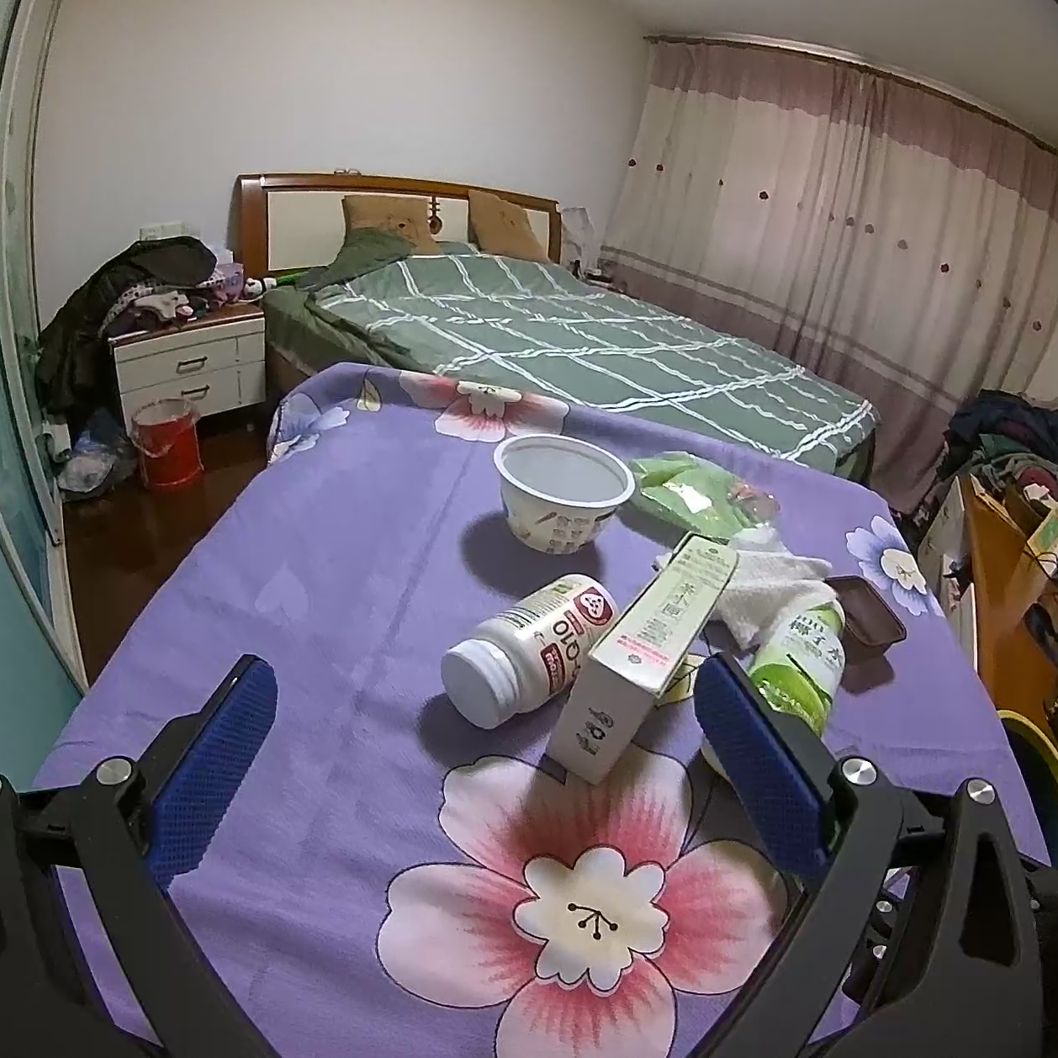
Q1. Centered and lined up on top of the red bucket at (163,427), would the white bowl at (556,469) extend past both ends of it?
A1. No.

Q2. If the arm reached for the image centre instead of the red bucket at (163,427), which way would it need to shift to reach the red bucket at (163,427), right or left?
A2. Left.

